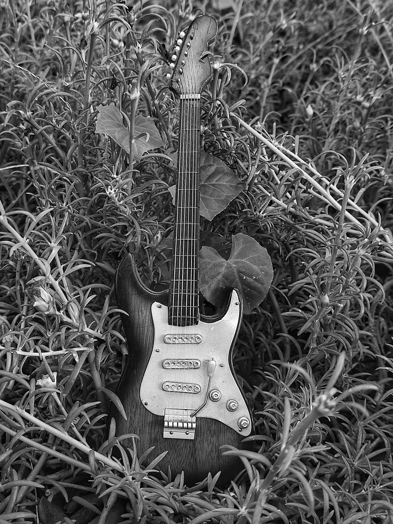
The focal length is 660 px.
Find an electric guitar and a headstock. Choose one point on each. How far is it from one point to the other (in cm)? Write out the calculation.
Electric guitar: at (173, 323), depth: about 34.0 cm
Headstock: at (193, 56), depth: about 36.9 cm
Difference in the image plane: about 14.7 cm
Depth difference = 36.9 - 34.0 = 2.9 cm
Distance = sqrt(difference in the image plane^2 + depth difference^2) = sqrt(14.7^2 + 2.9^2) = 15.0 cm
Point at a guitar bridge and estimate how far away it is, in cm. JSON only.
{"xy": [179, 424], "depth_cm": 33.1}
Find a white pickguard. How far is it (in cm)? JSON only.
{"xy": [195, 376], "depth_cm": 33.7}
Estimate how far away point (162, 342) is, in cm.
33.9
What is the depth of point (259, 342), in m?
0.406
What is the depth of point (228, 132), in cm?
39.3
